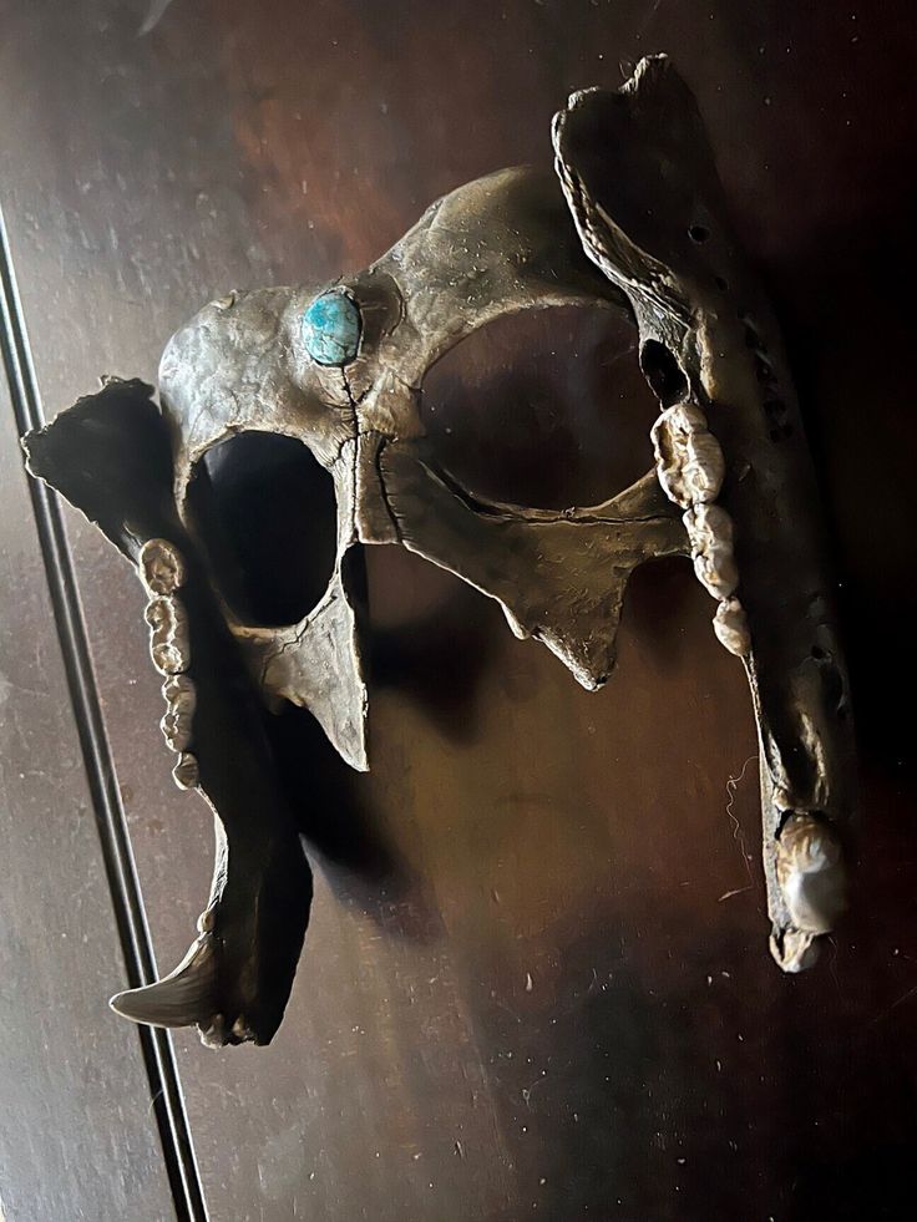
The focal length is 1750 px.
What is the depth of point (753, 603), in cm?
36.9
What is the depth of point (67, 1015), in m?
0.523
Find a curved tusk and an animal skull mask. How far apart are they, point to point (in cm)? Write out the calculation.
Curved tusk: pixel (177, 992), depth ≈ 41.2 cm
Animal skull mask: pixel (497, 549), depth ≈ 40.4 cm
Offset in the image plane ≈ 12.8 cm
Depth offset = 41.2 - 40.4 = 0.8 cm
Total distance = √(offset in the image plane² + depth offset²) = √(12.8² + 0.8²) = 12.8 cm
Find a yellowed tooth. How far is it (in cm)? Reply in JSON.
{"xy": [810, 873], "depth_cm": 35.5}
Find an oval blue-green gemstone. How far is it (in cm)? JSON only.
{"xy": [332, 329], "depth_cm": 40.5}
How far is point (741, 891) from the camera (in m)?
0.435
